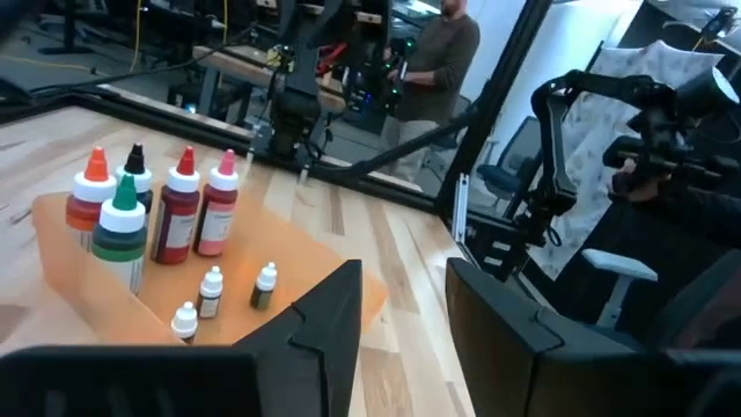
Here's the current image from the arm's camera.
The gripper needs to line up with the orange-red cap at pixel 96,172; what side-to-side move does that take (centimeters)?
The horizontal offset in the image from the tool tip to the orange-red cap at pixel 96,172 is 22.8 centimeters left.

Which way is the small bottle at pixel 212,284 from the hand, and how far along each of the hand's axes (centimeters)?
Getting the fingertips onto the small bottle at pixel 212,284 requires moving 15.2 centimeters left, 11.6 centimeters down and 19.0 centimeters forward.

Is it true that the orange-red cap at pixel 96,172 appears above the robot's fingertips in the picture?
Yes.

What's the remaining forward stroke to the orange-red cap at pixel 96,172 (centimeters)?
In the pointing direction, the distance still to close between the jaws and the orange-red cap at pixel 96,172 is 18.8 centimeters.

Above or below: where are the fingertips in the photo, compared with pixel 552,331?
In the photo, the fingertips are above pixel 552,331.

